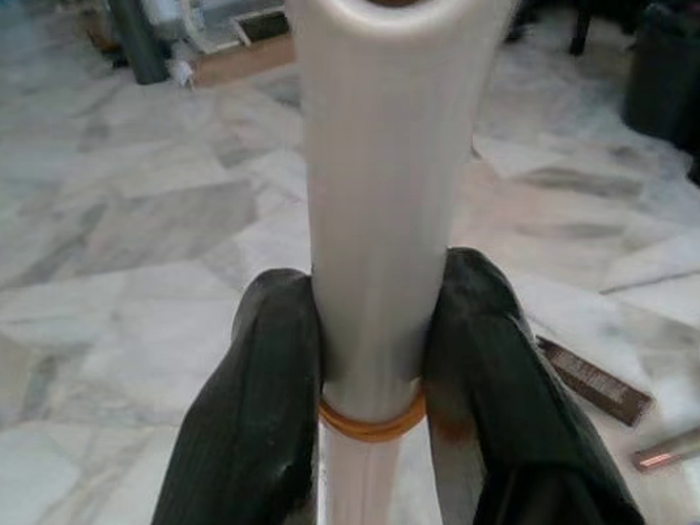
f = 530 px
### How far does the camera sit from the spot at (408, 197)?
about 2.6 inches

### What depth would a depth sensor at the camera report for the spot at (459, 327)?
about 3.1 inches

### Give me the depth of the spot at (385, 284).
about 3.0 inches

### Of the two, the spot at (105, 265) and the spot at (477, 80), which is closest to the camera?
the spot at (477, 80)

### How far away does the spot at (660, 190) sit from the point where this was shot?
about 49.3 inches

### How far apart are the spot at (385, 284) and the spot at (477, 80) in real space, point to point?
about 1.1 inches

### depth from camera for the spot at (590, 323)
about 38.8 inches

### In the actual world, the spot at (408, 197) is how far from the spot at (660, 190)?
about 54.7 inches

